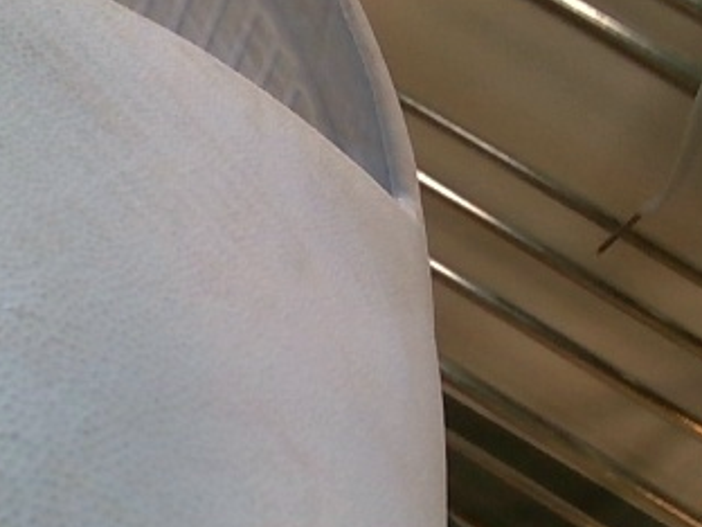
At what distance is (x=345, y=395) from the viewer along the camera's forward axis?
0.07 m

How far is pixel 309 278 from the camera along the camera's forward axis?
71 millimetres

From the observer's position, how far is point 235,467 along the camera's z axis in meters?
0.06

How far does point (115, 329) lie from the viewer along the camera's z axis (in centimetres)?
6.0

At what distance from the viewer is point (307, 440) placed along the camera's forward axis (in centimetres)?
6.5

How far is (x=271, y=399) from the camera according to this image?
0.211 feet

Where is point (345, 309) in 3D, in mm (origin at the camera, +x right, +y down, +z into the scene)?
(0, 4, 73)

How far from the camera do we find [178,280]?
0.207 feet

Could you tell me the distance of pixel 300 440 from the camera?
65 mm

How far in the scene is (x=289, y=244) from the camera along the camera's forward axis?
0.07 meters

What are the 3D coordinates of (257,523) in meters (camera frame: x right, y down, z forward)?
(-0.006, 0.018, 0.060)

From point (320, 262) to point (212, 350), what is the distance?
0.01 m

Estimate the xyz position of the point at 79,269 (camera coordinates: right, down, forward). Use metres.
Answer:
(-0.018, 0.000, 0.060)
